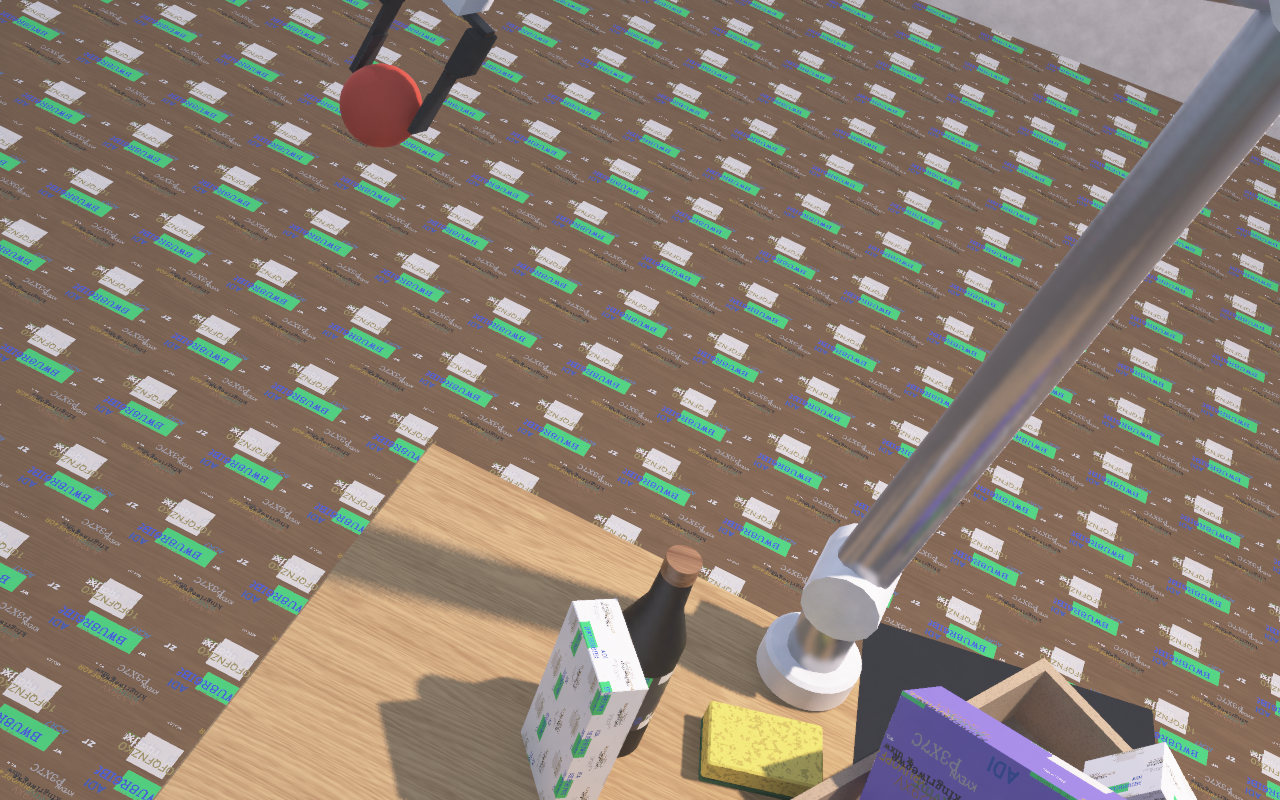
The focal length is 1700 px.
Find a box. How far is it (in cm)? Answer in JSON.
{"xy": [584, 703], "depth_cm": 132.4}
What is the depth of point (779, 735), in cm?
150.4
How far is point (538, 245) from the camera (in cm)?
345.3
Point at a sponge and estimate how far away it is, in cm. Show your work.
Position in the image: (759, 752)
Edges: (700, 739), (822, 767)
Span in the image = sqrt((822 - 700)^2 + (767 - 739)^2) = 125 px
Actual span: about 11.2 cm
Depth = focal length * actual span / span in the image = 1700 * 11.2 / 125 = 152.3 cm
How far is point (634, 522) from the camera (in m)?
2.964
